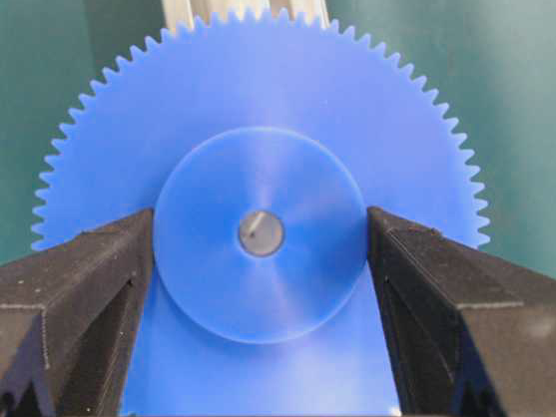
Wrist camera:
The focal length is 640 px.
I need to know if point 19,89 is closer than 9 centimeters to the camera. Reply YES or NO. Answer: NO
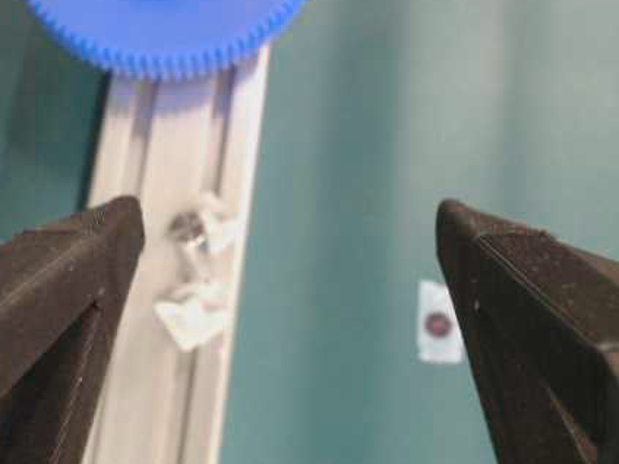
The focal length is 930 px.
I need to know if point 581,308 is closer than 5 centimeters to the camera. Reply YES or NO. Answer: NO
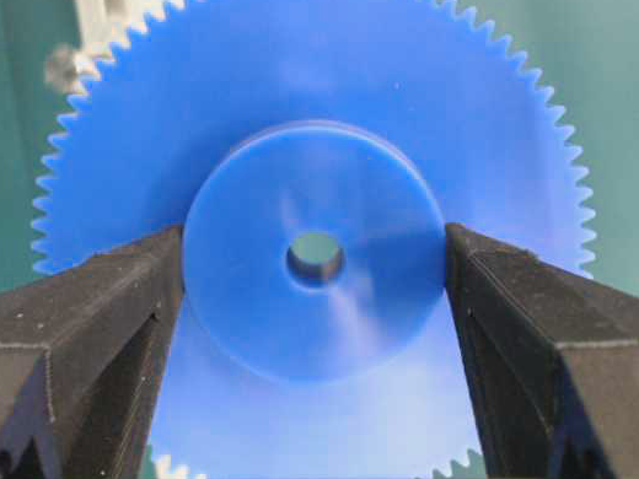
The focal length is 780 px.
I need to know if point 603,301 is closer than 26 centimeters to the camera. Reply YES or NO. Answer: YES
